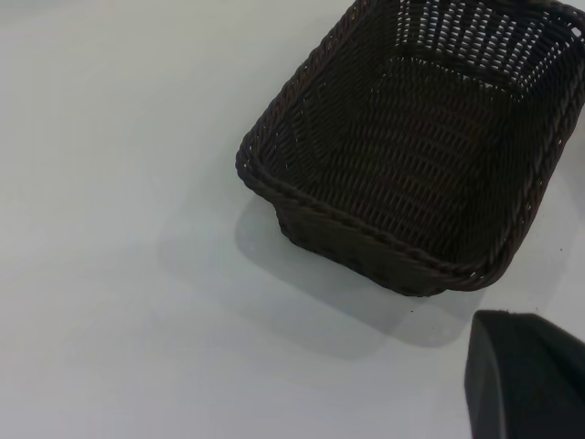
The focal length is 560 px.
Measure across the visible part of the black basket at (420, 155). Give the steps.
Actual size: about 20.8 cm
Edge pixels: (299, 66), (549, 178)
Size in the image = sqrt((549 - 299)^2 + (178 - 66)^2) = 274 px
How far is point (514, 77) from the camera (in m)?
0.554
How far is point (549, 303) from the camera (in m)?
0.463
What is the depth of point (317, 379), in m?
0.433
